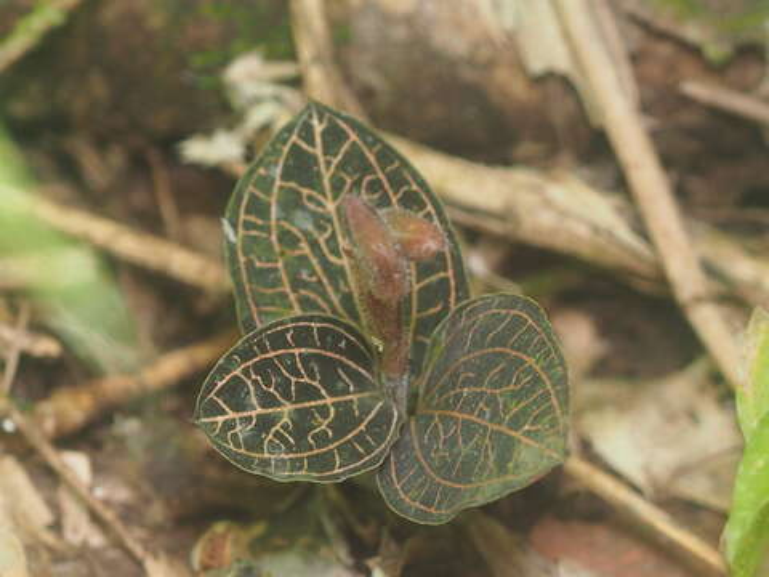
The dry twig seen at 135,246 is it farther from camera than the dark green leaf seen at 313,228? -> yes
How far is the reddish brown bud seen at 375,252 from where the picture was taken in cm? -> 24.8 centimetres
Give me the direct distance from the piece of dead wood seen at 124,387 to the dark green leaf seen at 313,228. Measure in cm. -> 8.2 centimetres
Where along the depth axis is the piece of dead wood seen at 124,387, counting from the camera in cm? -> 33.3 centimetres
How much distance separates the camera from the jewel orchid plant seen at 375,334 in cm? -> 26.7 centimetres
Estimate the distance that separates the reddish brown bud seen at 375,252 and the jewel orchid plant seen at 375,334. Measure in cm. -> 2.5 centimetres
